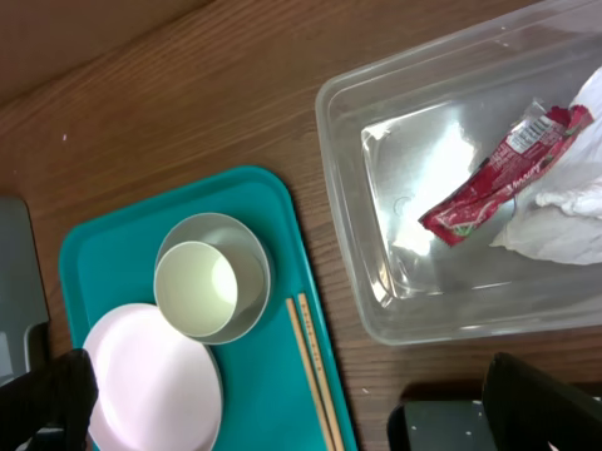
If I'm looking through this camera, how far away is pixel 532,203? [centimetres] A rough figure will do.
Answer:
31 centimetres
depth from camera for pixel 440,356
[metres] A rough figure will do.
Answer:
0.35 metres
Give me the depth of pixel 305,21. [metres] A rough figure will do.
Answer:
0.40 metres
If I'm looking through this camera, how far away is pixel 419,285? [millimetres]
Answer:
356 millimetres
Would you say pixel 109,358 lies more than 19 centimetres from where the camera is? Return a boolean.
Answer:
true
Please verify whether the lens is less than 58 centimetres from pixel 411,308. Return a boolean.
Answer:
true
